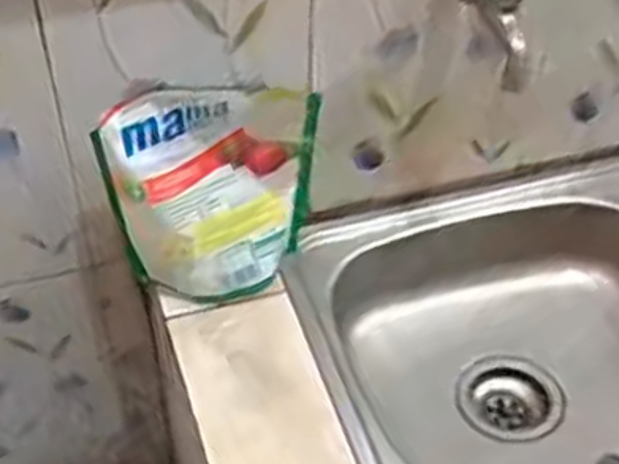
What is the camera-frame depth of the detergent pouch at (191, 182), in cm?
95.4
